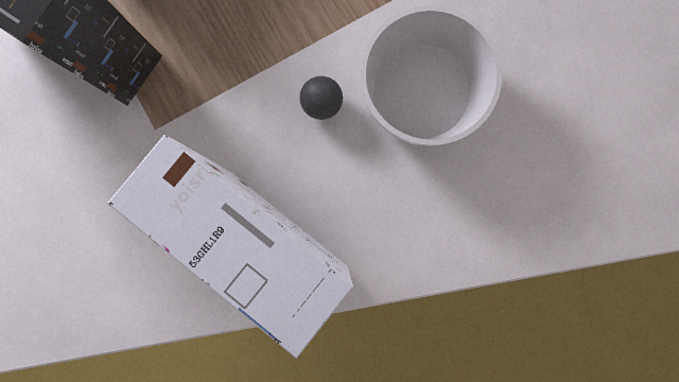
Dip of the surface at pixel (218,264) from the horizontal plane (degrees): 0
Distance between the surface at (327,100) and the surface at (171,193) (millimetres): 219
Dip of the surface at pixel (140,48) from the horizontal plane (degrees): 90
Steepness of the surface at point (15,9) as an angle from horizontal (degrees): 0
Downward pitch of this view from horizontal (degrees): 86
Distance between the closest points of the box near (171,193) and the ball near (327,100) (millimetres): 85
